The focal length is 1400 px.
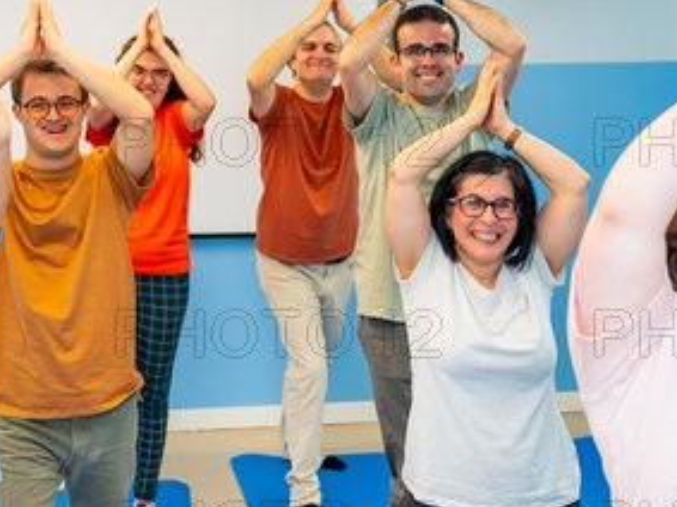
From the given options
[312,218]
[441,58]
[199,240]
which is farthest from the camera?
[199,240]

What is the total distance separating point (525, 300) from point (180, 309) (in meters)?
2.35

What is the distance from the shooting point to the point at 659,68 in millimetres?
6930

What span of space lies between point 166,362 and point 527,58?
274 centimetres

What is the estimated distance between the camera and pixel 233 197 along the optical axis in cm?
655

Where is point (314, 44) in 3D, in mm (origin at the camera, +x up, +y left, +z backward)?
(732, 84, -4866)

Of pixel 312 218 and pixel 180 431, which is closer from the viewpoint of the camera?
pixel 312 218

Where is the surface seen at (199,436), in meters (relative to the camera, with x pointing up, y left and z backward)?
(-0.85, 0.65, -6.55)

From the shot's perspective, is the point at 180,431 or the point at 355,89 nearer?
the point at 355,89

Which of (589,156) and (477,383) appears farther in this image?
(589,156)

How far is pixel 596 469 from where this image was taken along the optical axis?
5.77 metres

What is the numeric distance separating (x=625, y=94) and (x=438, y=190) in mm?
4135

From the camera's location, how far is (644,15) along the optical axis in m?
6.92

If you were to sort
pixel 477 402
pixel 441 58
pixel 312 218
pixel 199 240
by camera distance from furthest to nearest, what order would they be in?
pixel 199 240 → pixel 312 218 → pixel 441 58 → pixel 477 402

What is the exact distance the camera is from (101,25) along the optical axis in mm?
6357

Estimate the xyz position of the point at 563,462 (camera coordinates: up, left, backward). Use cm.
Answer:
(-41, -44, -277)

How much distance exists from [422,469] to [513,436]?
20 centimetres

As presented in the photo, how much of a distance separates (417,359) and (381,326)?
0.72 meters

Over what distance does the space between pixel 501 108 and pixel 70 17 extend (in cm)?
375

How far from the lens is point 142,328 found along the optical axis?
16.1ft

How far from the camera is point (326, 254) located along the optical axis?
203 inches

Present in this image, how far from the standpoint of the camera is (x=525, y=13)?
6779 mm

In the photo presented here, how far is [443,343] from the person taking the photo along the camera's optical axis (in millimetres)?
2812
